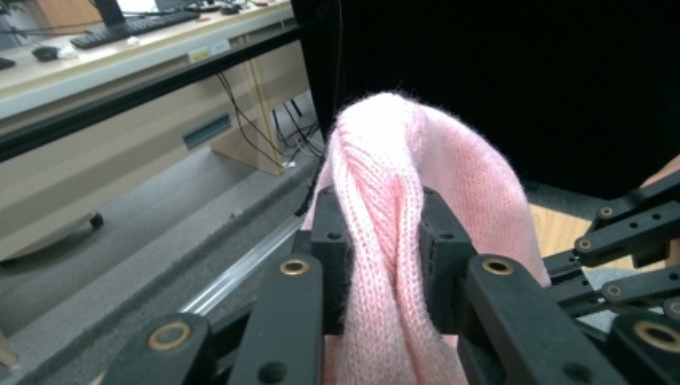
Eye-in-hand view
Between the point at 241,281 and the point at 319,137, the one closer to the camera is the point at 241,281.
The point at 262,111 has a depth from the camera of 5 ft.
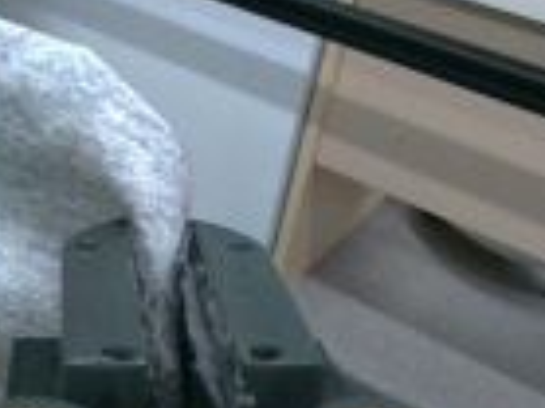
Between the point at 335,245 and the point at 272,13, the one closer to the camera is the point at 272,13.
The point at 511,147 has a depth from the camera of 4 ft.
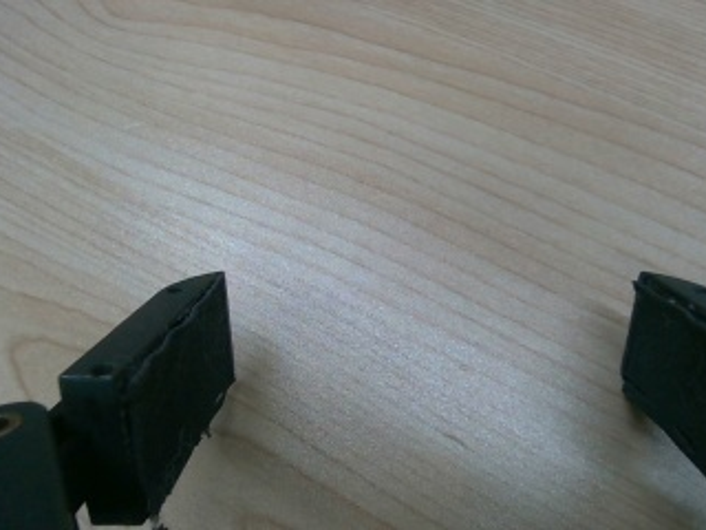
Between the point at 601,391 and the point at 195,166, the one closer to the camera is the point at 601,391.
